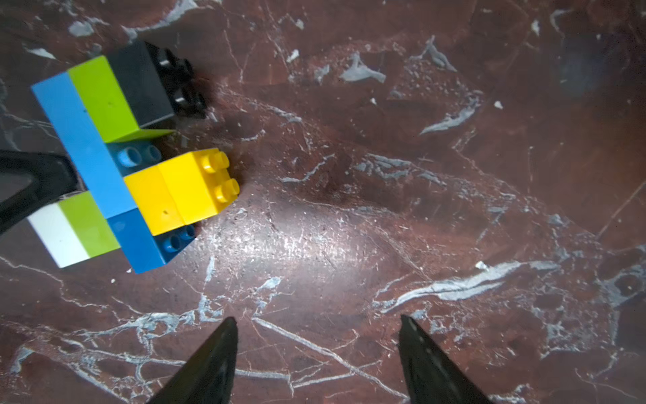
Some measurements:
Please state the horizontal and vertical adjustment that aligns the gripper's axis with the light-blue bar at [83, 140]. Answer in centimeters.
11 cm to the left and 6 cm up.
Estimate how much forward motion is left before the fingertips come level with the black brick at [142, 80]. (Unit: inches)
~2 in.
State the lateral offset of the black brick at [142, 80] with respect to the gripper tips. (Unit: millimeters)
82 mm to the left.
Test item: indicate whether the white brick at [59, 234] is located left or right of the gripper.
Left.
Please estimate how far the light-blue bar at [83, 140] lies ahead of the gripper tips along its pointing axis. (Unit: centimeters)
~5 cm.
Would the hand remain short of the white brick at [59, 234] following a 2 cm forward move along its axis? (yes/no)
Yes.
